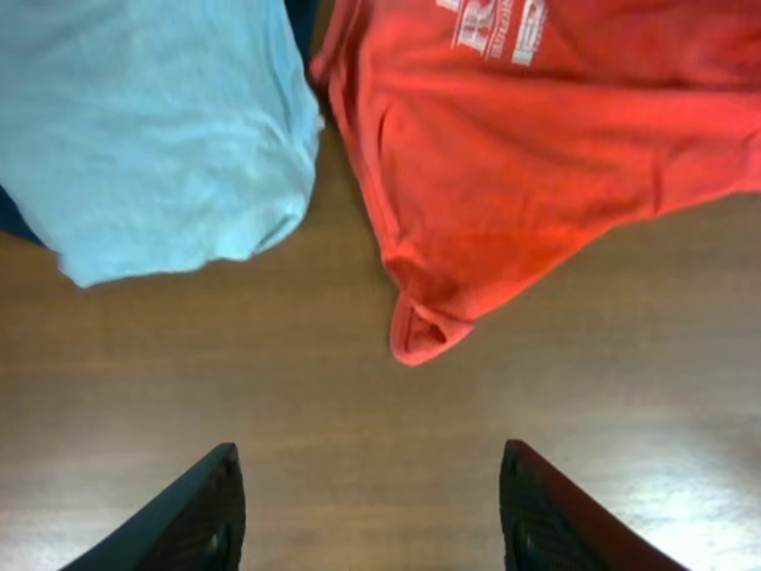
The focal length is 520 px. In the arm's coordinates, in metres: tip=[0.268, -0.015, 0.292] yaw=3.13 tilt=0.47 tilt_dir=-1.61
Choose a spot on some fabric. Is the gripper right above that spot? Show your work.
Fabric: pixel (555, 119)
Going straight down, the gripper lands at: (370, 333)
Error right in the picture ≈ 0.144 m
Error up in the picture ≈ 0.170 m
Picture right, in the arm's axes = (cos(yaw), sin(yaw)) = (cos(3.13), sin(3.13)) = (-1.000, 0.012)
Picture up, in the arm's axes = (-sin(yaw), cos(yaw)) = (-0.012, -1.000)
Move = error right × picture right + error up × picture up = 0.144 × (-1.000, 0.012) + 0.170 × (-0.012, -1.000) = (-0.146, -0.168) m
Target = tip + move = (0.268, -0.015) + (-0.146, -0.168) = (0.122, -0.183) m
Distance to move = √((-0.146)² + (-0.168)²) = 0.223 m
Lined up (within 0.02 m)? 0.223 ≥ 0.02, so no
